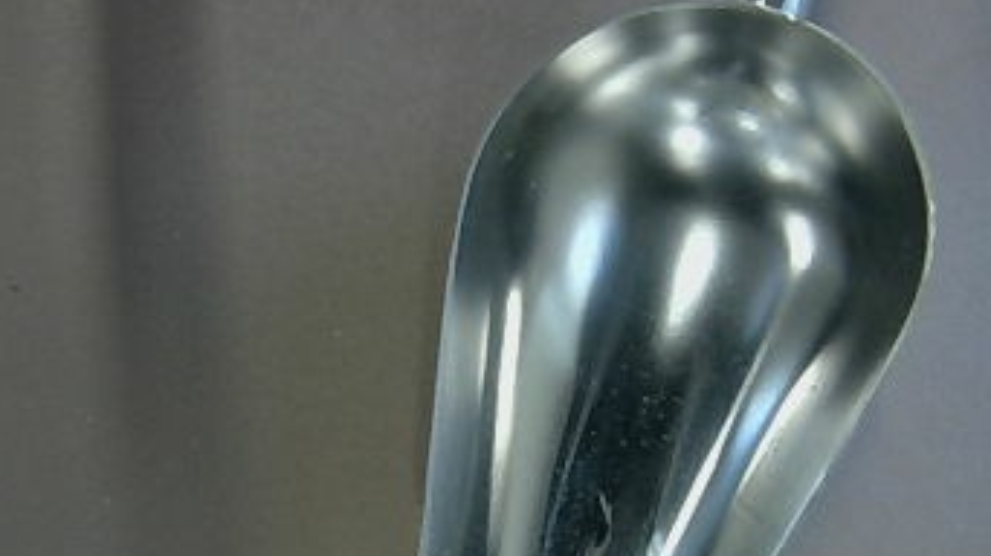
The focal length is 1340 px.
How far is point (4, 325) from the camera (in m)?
0.323
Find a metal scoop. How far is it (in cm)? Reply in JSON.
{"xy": [693, 238], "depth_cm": 29.4}
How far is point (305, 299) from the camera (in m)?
0.322
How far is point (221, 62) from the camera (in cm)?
32.2
